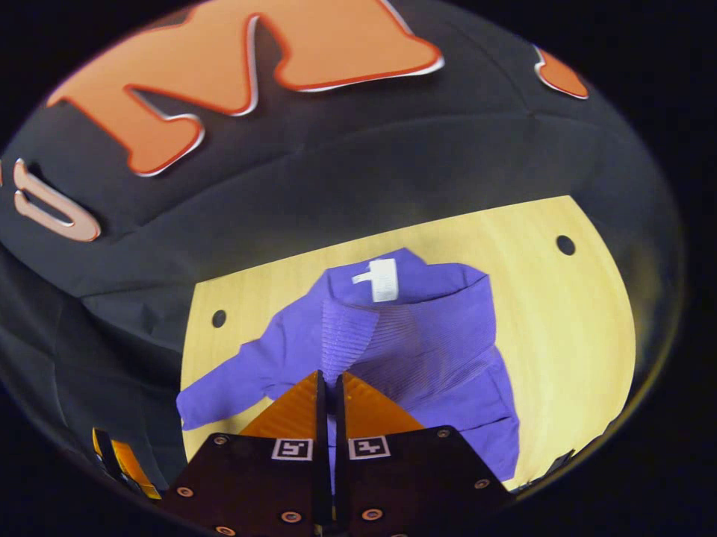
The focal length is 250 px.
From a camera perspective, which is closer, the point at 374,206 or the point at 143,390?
the point at 374,206

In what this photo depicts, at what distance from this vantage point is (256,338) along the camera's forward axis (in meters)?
0.466

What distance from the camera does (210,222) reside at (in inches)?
13.09

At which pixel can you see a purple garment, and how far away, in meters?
[432, 357], 0.320 meters

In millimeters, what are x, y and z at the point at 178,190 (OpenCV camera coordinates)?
(-235, -124, 240)

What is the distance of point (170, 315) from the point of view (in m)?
0.638

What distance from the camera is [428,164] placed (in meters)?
0.304

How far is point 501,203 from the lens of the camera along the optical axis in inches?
18.01

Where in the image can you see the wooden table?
(574, 329)

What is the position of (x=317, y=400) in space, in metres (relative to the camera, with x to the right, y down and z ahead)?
(-0.017, 0.072, 0.098)

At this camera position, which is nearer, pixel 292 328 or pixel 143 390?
pixel 292 328

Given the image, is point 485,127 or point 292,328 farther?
point 292,328

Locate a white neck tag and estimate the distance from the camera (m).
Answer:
(382, 278), 0.465 m

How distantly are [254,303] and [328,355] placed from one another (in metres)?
0.448

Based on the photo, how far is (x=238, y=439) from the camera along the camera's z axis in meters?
0.055

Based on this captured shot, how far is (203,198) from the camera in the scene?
0.273m

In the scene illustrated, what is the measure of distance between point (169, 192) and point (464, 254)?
52.2 cm

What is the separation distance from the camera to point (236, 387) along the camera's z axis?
41.3 centimetres

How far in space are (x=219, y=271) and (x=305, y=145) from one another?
1.509 feet

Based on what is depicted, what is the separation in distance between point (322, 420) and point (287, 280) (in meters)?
0.477
